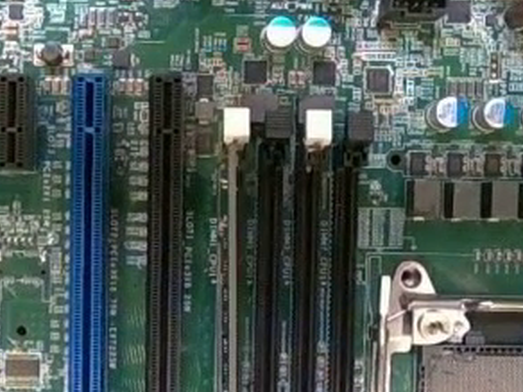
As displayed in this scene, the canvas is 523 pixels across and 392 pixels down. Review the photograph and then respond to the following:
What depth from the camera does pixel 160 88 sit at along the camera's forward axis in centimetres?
18.3

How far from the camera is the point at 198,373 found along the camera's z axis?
193mm

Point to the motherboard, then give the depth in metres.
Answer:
(31,27), 0.190 metres

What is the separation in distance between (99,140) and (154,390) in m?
0.067

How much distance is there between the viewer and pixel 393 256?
0.653 feet

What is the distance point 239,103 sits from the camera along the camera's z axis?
19.6cm

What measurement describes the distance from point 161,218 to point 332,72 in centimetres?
6.1

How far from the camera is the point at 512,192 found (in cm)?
19.7

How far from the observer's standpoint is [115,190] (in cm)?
19.2

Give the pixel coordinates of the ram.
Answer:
(233, 332)

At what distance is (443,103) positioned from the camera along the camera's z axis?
0.193 meters

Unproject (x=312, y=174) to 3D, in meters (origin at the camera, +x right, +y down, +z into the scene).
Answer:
(0.013, -0.006, 0.192)

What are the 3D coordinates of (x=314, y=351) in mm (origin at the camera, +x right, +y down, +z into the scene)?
(14, 43, 194)

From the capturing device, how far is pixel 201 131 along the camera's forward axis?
0.636ft

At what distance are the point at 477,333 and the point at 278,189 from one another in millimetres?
68

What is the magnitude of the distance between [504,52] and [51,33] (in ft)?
0.407
